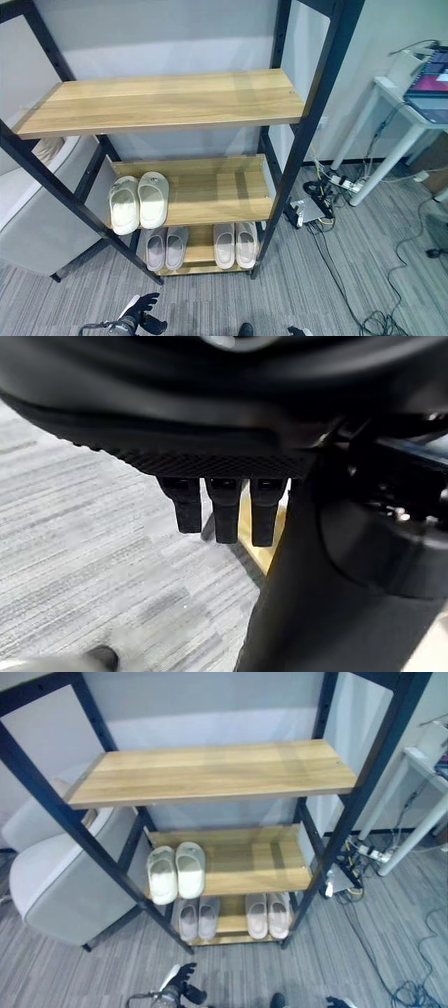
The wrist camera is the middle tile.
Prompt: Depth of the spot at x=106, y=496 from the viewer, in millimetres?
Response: 664

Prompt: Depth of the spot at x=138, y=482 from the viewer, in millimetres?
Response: 696

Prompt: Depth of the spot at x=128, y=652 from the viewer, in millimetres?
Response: 553

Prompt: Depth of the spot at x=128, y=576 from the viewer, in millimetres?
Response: 612

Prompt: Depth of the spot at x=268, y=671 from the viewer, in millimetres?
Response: 65

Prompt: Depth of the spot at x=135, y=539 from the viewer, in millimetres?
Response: 645

